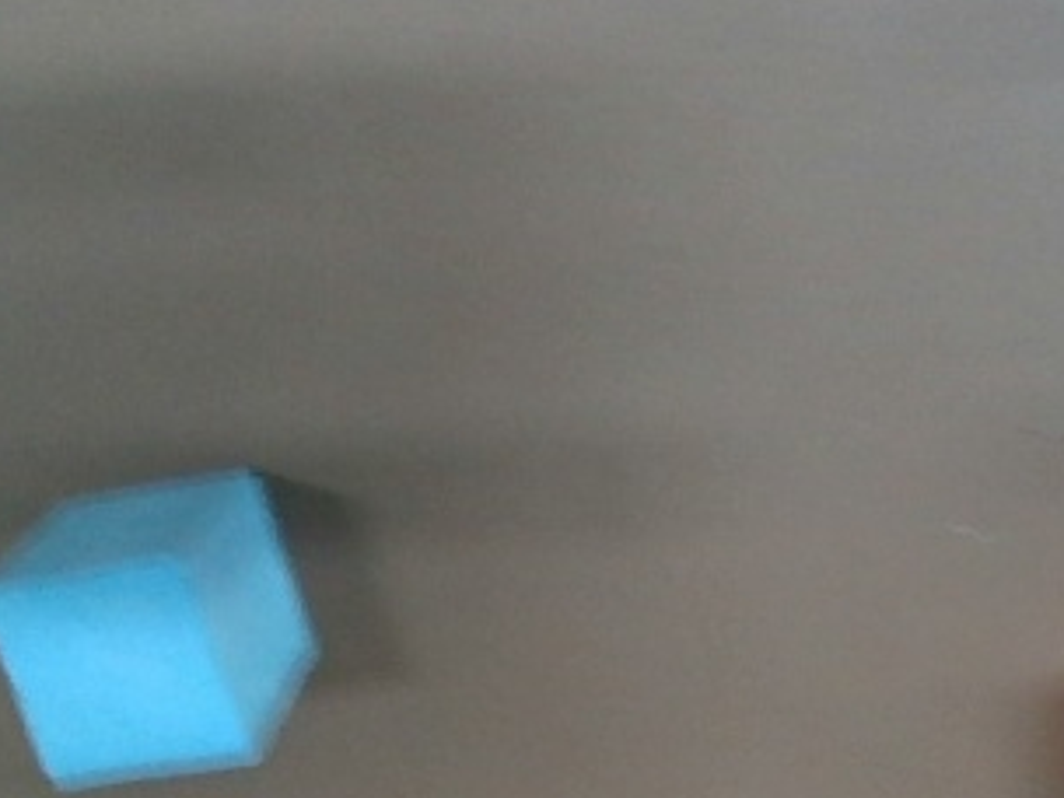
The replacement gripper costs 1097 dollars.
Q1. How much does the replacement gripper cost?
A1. 1097 dollars

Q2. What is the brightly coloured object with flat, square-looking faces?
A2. A blue block

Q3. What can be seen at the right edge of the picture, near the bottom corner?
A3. A blurry reddish-brown shape

Q4. Give your best guess for how wide the blue block at (148,628) is. A rough figure will do. Reply in plain English.
A4. The blue block at (148,628) has a width of 3 in.

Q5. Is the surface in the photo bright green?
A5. No, it is a dull greyish brown.

